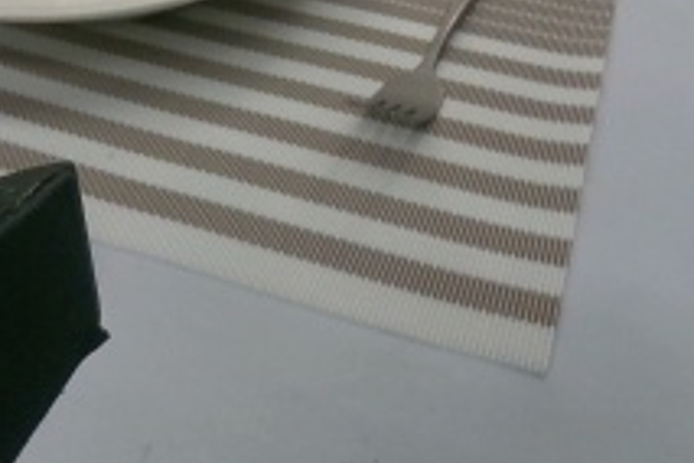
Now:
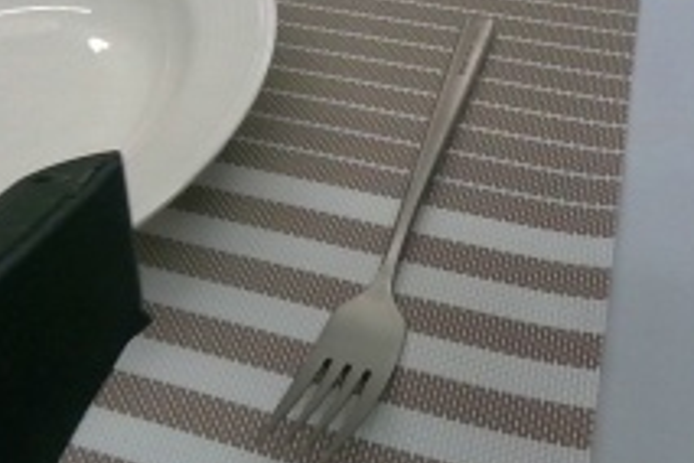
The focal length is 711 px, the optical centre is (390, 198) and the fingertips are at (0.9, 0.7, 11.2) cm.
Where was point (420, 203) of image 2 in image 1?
[453, 29]
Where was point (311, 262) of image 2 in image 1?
[368, 55]
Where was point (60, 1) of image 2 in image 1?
out of view
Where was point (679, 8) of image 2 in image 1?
out of view
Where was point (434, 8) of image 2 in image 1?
out of view
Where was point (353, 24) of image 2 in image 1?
out of view
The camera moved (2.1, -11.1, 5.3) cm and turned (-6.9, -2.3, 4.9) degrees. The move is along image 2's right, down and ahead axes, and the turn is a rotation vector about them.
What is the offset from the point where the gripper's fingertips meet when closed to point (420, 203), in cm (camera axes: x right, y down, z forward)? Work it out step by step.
Same point in image 1: (453, 29)
Lens distortion: small
Corrected for the turn = (453, 29) rotated by (6.9, 2.3, -4.9) degrees = (466, -72)
Parallax in y = -72 - 203 = -275 px
Pixels from centre = -72 - 198 = -270 px
Depth = (focal length * move down - pixels from centre * move ahead) / parallax = (711 * (-11.1) - (-270) * 5.3) / (-275) = (-7892.1 - (-1431)) / (-275) = -6461.1 / (-275) = 23.5 cm
Right of the camera = (x - centre x) * depth / focal length = (420 - 390) * 23.5 / 711 = 1.0 cm
Down from the camera = (y - centre y) * depth / focal length = (203 - 198) * 23.5 / 711 = 0.2 cm
From the fingertips = (right, down, depth) - fingertips = (1.0, 0.2, 23.5) - (0.9, 0.7, 11.2) = (0.1, -0.5, 12.3) cm
Is that point where the fingertips would close? no
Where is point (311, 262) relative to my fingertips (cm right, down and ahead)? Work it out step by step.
Same point in image 1: (368, 55)
Lens distortion: small
Corrected for the turn = (368, 55) rotated by (6.9, 2.3, -4.9) degrees = (380, -35)
Parallax in y = -35 - 262 = -297 px
Pixels from centre = -35 - 198 = -233 px
Depth = (focal length * move down - pixels from centre * move ahead) / parallax = (711 * (-11.1) - (-233) * 5.3) / (-297) = (-7892.1 - (-1234.9)) / (-297) = -6657.2 / (-297) = 22.4 cm
Right of the camera = (x - centre x) * depth / focal length = (311 - 390) * 22.4 / 711 = -2.5 cm
Down from the camera = (y - centre y) * depth / focal length = (262 - 198) * 22.4 / 711 = 2.0 cm
From the fingertips = (right, down, depth) - fingertips = (-2.5, 2.0, 22.4) - (0.9, 0.7, 11.2) = (-3.4, 1.3, 11.2) cm
Is that point where the fingertips would close? no
